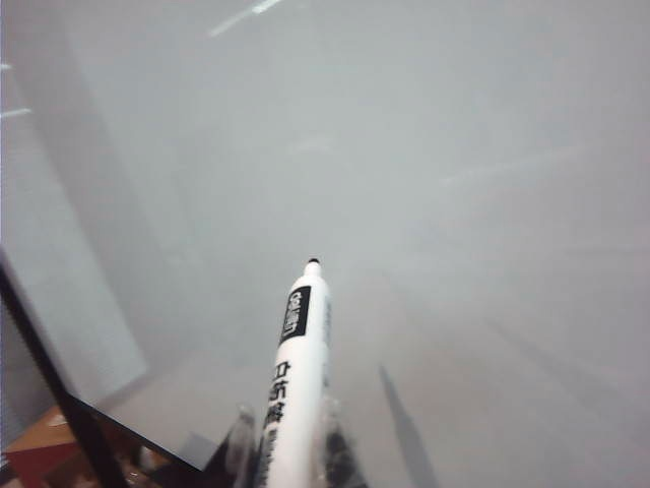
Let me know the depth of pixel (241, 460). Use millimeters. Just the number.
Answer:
81
